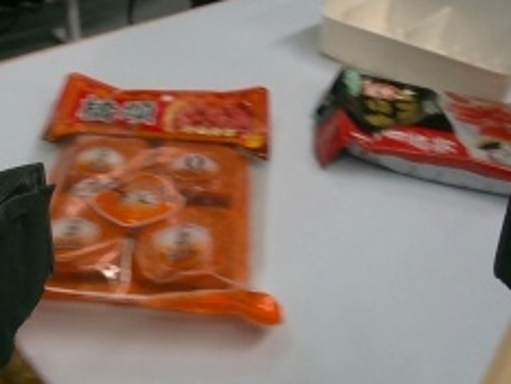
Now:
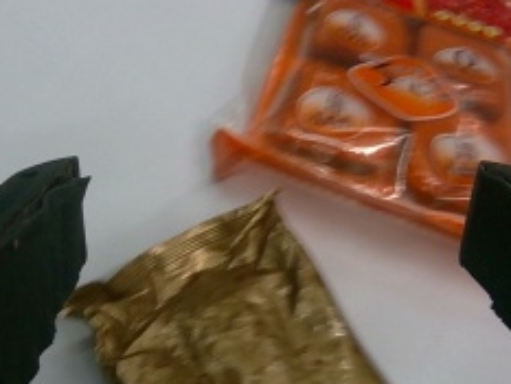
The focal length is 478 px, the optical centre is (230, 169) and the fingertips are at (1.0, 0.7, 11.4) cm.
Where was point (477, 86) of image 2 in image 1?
[203, 182]
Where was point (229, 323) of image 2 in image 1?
out of view
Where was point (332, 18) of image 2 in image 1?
[82, 157]
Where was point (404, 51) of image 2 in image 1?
[143, 169]
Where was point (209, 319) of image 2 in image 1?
out of view
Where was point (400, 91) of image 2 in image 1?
[128, 204]
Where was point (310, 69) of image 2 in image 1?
[58, 205]
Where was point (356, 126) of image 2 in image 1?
[85, 244]
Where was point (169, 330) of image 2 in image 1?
out of view
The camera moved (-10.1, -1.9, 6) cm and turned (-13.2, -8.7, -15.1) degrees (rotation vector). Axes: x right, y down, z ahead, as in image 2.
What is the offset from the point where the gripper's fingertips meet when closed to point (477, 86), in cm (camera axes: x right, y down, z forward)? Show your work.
Same point in image 1: (203, 182)
Lens distortion: small
With the camera's turn undone = (203, 182) rotated by (13.2, 8.7, 15.1) degrees = (288, 73)
Shift in x = 288 - 477 = -189 px
Pixels from centre = 288 - 230 = 58 px
Depth = (focal length * move right - pixels from centre * move ahead) / shift = (478 * (-10.1) - 58 * 6) / (-189) = (-4827.8 - 348) / (-189) = -5175.8 / (-189) = 27.4 cm
Right of the camera = (x - centre x) * depth / focal length = (477 - 230) * 27.4 / 478 = 14.2 cm
Down from the camera = (y - centre y) * depth / focal length = (86 - 169) * 27.4 / 478 = -4.8 cm
Offset = (right, down, depth) - fingertips = (14.2, -4.8, 27.4) - (1.0, 0.7, 11.4) = (13.2, -5.5, 16.0) cm
Between the fingers? no
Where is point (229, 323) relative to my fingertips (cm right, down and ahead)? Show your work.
Same point in image 1: out of view, so can't triangulate
Estimated depth ≈ 16.1 cm
Right of the camera = (x - centre x) * depth / focal length = (229 - 230) * 16.1 / 478 = 0.0 cm
Down from the camera = (y - centre y) * depth / focal length = (323 - 169) * 16.1 / 478 = 5.2 cm
Offset = (right, down, depth) - fingertips = (0.0, 5.2, 16.1) - (1.0, 0.7, 11.4) = (-1.0, 4.5, 4.7) cm
Between the fingers? no
